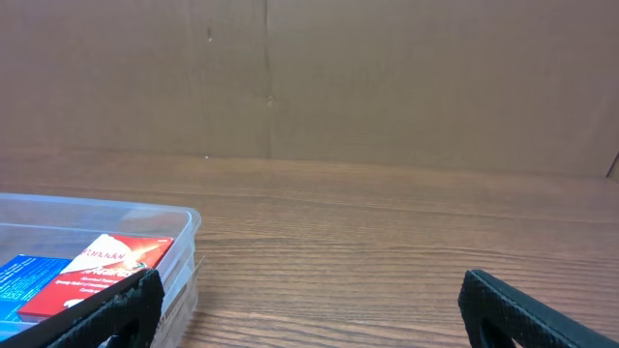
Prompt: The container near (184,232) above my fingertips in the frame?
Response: yes

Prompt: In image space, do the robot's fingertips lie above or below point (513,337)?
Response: above

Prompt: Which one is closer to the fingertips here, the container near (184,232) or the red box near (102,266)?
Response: container

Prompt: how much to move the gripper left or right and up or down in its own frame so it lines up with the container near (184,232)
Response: left 3.9 inches / down 3.0 inches

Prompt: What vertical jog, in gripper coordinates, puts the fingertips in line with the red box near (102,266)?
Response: down 3.9 inches

